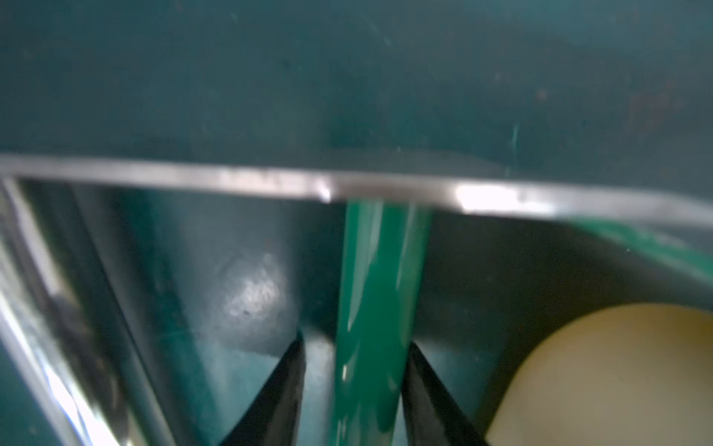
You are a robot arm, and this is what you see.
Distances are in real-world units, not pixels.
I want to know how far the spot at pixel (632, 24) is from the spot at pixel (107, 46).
14.7 cm
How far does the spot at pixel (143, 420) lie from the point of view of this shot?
8.5 cm
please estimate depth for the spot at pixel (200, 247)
8.4 cm
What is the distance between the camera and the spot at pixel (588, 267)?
8.9 cm
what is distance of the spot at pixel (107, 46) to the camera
6.9 cm
